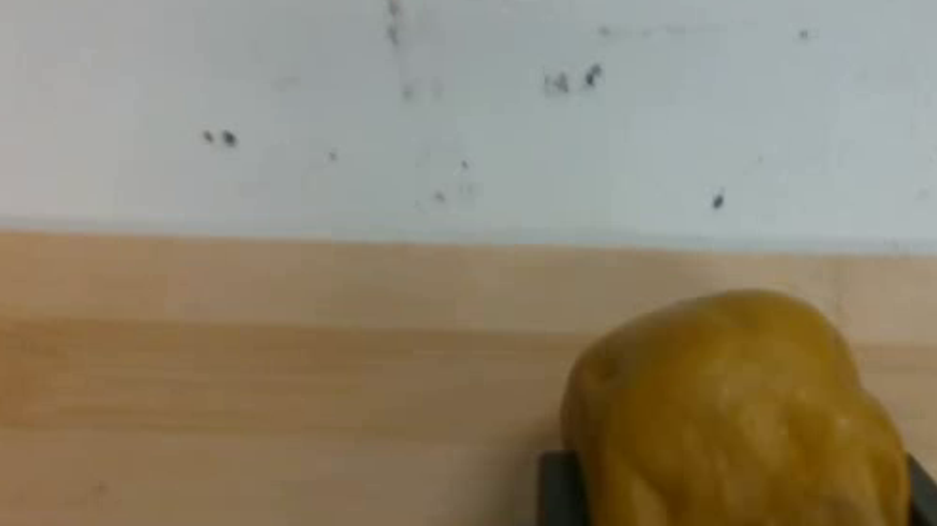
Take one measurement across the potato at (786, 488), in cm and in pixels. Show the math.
Physical span ≈ 4.3 cm
Edges: (587, 498), (907, 482)
Apparent span = sqrt((907 - 587)^2 + (498 - 482)^2) = 320 px
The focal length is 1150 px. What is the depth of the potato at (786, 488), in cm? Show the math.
Distance = focal length * physical span / apparent span = 1150 * 4.3 / 320 = 15.5 cm
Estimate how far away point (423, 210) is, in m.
0.270
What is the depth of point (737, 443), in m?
0.152
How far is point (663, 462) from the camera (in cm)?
15.4
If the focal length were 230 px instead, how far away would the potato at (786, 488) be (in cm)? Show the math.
Distance = focal length * physical span / apparent span = 230 * 4.3 / 320 = 3.1 cm
